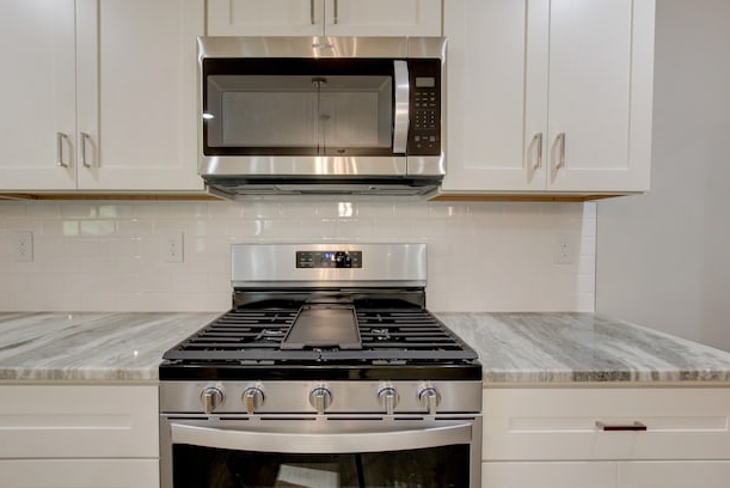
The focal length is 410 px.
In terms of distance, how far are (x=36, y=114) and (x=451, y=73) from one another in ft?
4.36

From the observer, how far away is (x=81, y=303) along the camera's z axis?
5.31 feet

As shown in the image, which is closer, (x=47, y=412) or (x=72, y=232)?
(x=47, y=412)

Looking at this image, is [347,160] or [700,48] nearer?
[347,160]

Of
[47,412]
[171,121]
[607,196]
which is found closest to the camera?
[47,412]

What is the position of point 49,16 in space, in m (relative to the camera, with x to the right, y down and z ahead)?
(-1.00, -0.72, 1.28)

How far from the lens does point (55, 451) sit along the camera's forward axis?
1.00m

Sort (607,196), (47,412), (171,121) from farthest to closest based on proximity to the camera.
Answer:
(607,196), (171,121), (47,412)

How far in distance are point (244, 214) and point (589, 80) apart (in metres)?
1.30

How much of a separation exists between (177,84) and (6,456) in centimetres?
111

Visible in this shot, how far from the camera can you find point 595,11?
1.31m

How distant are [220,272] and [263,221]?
0.87 ft

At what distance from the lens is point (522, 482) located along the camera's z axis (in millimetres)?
1036

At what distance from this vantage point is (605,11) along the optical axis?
4.30 feet

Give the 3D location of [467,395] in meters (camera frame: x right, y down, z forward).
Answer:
(0.25, 0.37, 1.01)

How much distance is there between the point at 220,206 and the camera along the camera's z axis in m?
1.62

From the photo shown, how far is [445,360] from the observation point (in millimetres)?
1018

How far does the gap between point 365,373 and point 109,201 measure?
1.28 metres

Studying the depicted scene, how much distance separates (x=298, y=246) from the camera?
159cm

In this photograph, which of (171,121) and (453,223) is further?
(453,223)

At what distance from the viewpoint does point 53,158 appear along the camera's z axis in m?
1.30

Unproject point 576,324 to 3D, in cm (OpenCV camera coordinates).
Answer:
(75, 29, 147)

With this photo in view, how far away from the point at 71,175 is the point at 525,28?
5.03 feet
